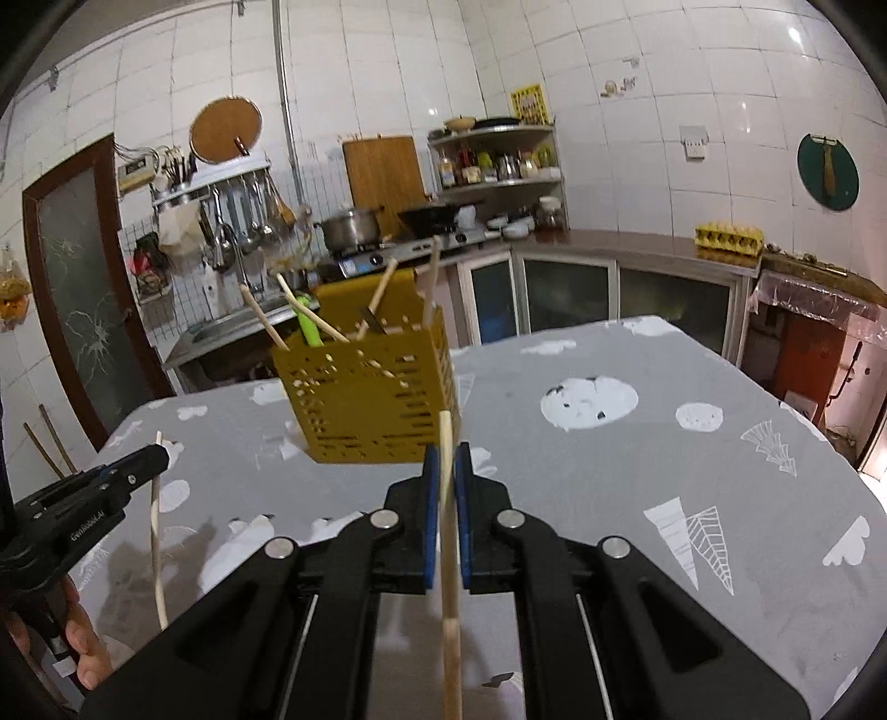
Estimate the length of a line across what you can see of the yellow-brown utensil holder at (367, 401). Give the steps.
True span ~ 18.5 cm
Edges: (347, 280), (381, 462)
Apparent span = sqrt((381 - 347)**2 + (462 - 280)**2) = 185 px
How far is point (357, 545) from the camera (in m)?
0.065
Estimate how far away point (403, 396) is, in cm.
29.1
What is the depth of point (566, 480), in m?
0.263
